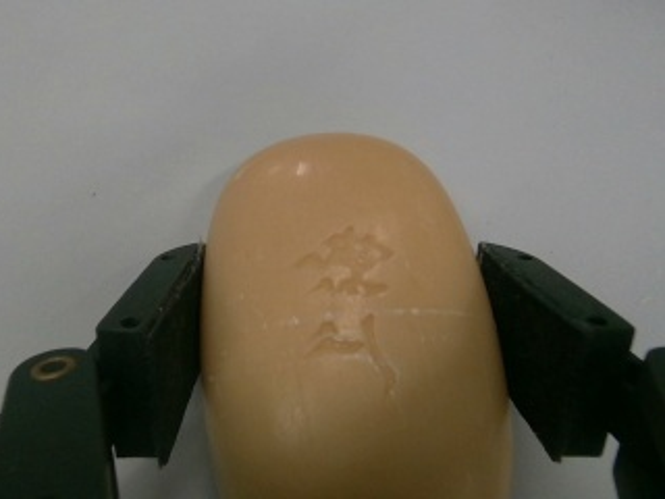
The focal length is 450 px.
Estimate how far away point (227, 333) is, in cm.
7.7
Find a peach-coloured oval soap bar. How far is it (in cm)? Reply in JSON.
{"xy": [354, 385], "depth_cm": 6.9}
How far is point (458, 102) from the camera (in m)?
0.13
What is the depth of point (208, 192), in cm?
12.2
